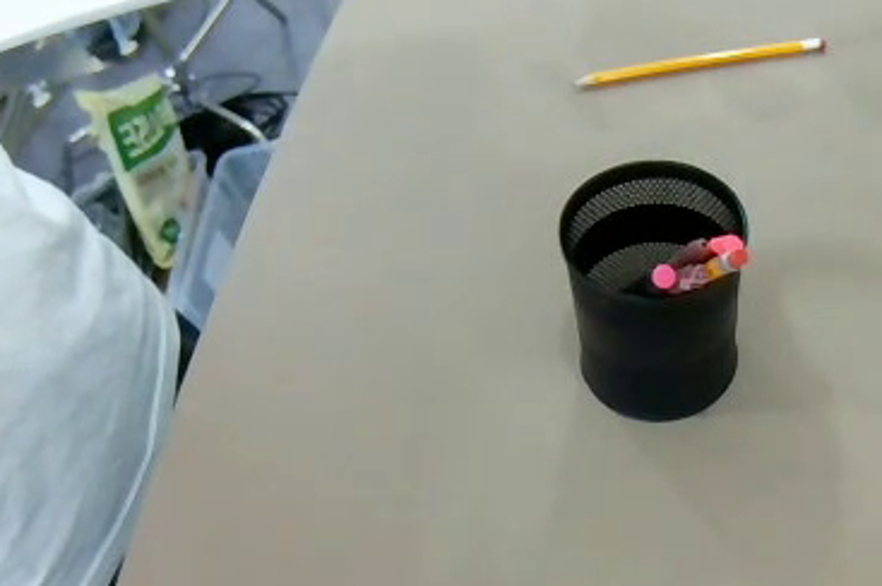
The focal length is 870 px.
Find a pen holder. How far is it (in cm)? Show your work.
Pixel: (659, 354)
Opposite edges: (653, 162), (653, 419)
Size in the image = 419 - 162 = 257 px
True size ≈ 12.5 cm
Depth = focal length × true size / size in the image = 870 × 12.5 / 257 = 42.3 cm
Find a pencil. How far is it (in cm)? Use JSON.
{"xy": [799, 44], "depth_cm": 55.7}
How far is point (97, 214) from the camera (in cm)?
170.5
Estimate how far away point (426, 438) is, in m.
0.45
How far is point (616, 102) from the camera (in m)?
0.56
